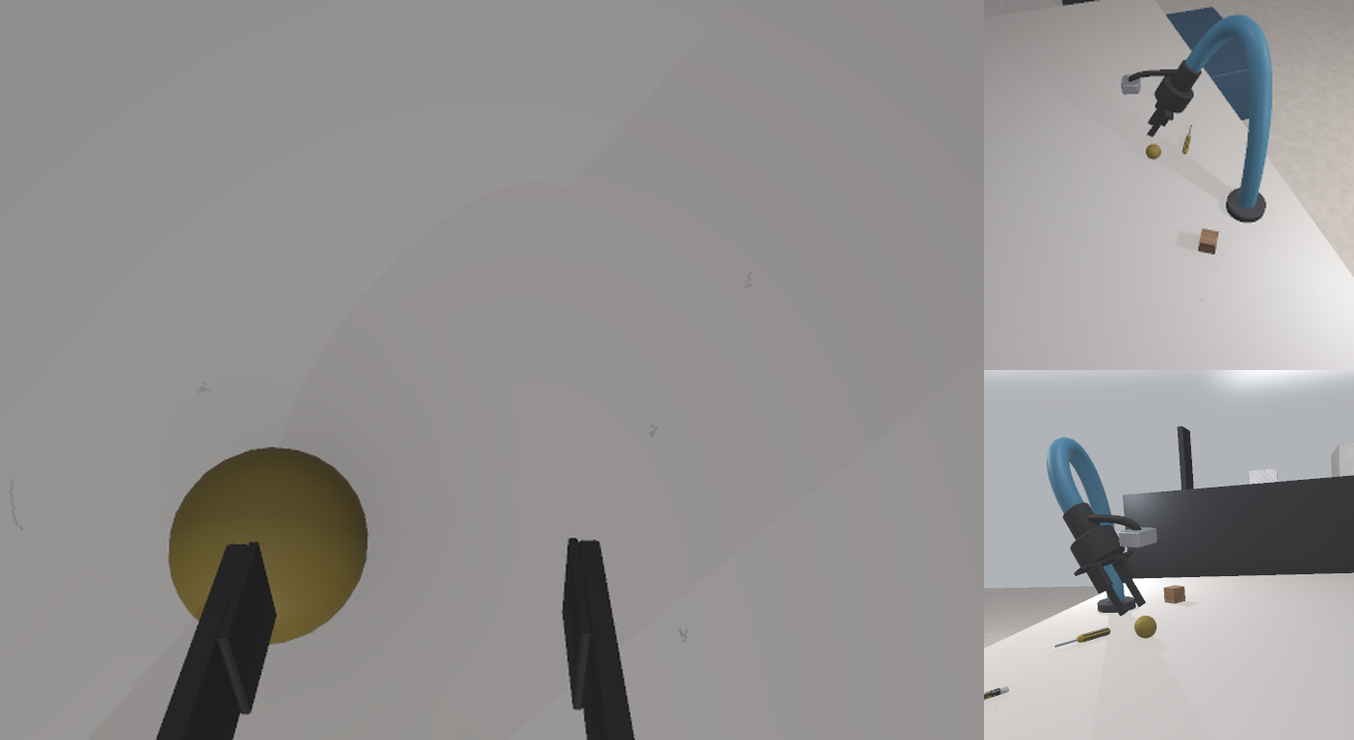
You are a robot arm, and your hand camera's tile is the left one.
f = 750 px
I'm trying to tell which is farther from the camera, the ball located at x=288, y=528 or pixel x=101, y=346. pixel x=101, y=346
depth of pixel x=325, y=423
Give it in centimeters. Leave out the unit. 17.5
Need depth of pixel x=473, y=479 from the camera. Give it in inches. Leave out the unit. 6.8
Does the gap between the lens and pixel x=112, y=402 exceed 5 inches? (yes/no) yes
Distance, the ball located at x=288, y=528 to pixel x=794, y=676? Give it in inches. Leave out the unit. 4.7
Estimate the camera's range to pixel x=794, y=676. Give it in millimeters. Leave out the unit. 171
